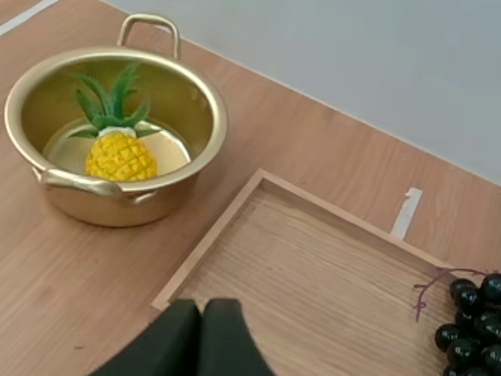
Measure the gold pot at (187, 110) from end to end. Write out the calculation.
Real size ≈ 15.8 cm
Edge pixels: (74, 52), (173, 209)
Apparent size = √((173 - 74)² + (209 - 52)²) = 186 px
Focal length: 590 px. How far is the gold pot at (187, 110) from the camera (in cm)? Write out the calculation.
Depth = focal length · real size / apparent size = 590 · 15.8 / 186 = 50.1 cm
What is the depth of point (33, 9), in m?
0.637
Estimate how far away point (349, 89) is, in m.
0.594
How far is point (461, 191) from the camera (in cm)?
56.4
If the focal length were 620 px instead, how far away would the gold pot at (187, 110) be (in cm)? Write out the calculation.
Depth = focal length · real size / apparent size = 620 · 15.8 / 186 = 52.7 cm
